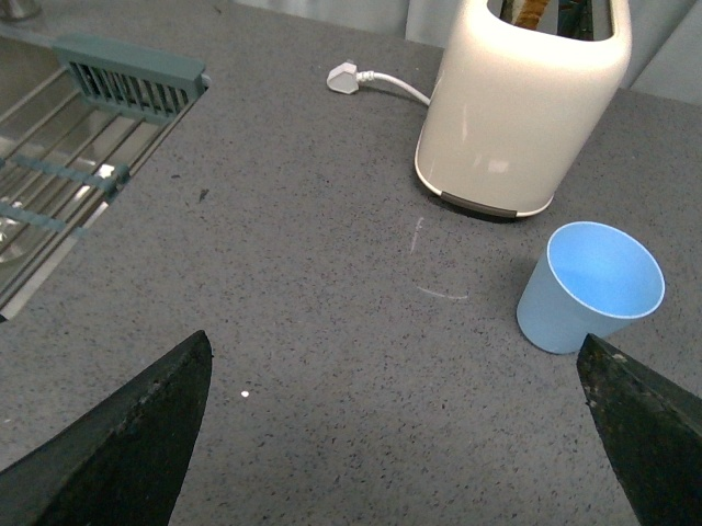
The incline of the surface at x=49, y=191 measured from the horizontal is 4°.
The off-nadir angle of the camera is 36°.
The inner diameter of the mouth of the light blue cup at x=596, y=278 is 2.8 in.
